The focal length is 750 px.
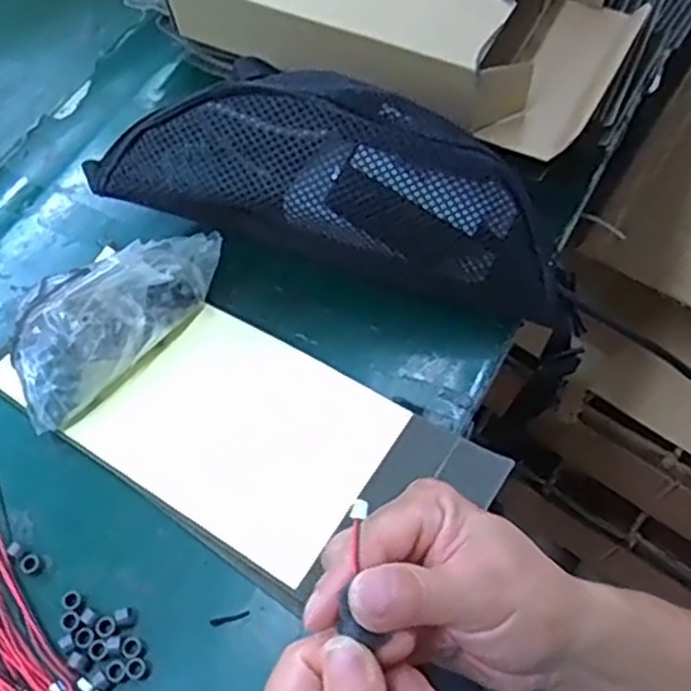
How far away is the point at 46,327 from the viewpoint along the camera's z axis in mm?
407

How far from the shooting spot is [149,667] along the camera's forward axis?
1.196 feet

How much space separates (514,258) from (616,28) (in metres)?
0.177

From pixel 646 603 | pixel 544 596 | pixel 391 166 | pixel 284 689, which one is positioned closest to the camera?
pixel 284 689

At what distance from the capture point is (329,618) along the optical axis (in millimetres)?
261

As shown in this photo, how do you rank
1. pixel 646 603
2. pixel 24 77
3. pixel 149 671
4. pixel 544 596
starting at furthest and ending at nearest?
1. pixel 24 77
2. pixel 149 671
3. pixel 646 603
4. pixel 544 596

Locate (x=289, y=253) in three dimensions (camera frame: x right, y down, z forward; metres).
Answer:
(-0.037, -0.058, 0.483)

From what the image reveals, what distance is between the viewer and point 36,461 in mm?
432

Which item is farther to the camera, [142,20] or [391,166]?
[142,20]

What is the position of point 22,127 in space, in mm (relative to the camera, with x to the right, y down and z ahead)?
(-252, -169, 575)

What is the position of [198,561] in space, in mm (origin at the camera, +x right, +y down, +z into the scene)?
(-79, 116, 392)

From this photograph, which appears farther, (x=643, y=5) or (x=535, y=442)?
(x=535, y=442)

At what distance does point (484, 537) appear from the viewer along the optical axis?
294 millimetres

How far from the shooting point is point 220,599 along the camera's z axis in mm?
382

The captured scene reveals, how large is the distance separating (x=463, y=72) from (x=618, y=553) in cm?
66.2

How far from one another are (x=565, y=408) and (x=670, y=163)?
1.025 feet

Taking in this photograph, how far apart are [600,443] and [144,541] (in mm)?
597

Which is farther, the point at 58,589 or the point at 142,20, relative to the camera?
the point at 142,20

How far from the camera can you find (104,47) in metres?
0.619

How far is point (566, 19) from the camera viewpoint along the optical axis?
51.5 centimetres

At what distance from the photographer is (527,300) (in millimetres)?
447

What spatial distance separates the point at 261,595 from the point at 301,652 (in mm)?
119

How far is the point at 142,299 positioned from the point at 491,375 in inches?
8.24
